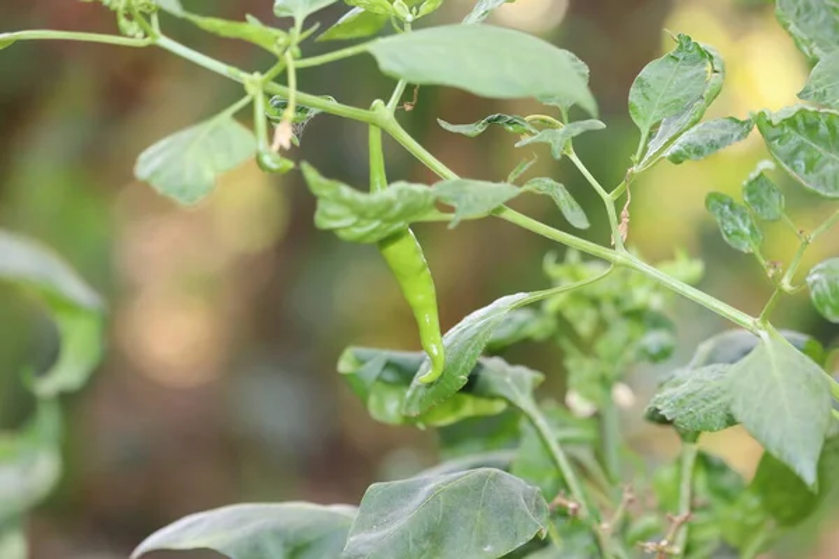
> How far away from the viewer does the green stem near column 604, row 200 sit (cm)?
50.2
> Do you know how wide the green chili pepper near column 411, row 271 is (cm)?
1.1
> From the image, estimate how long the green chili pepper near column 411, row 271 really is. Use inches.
3.5
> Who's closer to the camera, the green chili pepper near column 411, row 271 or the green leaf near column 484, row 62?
green leaf
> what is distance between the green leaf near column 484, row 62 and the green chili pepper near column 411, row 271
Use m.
0.113
